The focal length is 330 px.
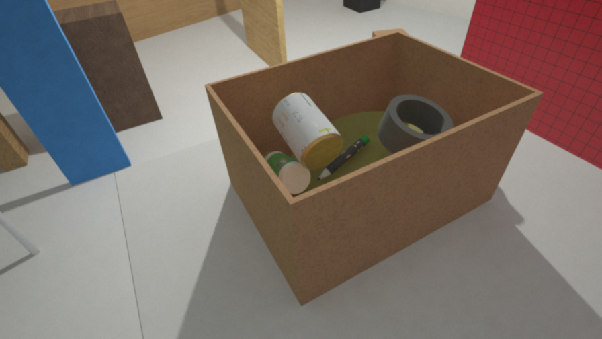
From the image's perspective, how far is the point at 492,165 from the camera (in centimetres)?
52.2

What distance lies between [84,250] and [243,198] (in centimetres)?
116.1

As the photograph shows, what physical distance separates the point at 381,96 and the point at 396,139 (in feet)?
0.94

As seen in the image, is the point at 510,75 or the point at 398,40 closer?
the point at 398,40

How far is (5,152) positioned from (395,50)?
2.05m

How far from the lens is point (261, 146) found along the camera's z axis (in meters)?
0.65

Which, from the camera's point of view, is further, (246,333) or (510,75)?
(510,75)

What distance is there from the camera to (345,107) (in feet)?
2.31

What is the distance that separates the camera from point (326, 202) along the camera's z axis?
0.36 metres

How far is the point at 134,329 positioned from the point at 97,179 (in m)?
0.91

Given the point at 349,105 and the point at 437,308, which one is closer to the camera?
the point at 437,308

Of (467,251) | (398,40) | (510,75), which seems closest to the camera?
(467,251)

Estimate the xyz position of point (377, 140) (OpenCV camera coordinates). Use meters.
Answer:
(0.140, -0.052, 0.607)

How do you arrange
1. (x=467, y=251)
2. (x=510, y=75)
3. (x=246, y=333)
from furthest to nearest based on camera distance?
1. (x=510, y=75)
2. (x=467, y=251)
3. (x=246, y=333)

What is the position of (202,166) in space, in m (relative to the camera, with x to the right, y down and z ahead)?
(-0.214, -0.007, 0.720)

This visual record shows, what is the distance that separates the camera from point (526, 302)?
46.7 centimetres

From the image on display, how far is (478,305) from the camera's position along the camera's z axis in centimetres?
46.7

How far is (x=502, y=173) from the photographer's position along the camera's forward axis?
0.56 m

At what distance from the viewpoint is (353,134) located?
645 mm

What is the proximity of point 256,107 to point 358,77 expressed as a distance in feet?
0.74

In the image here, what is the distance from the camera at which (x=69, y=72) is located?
1.40 m

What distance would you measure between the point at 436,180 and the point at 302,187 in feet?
0.65

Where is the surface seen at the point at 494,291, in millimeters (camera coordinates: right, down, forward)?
(281, 177, 481)
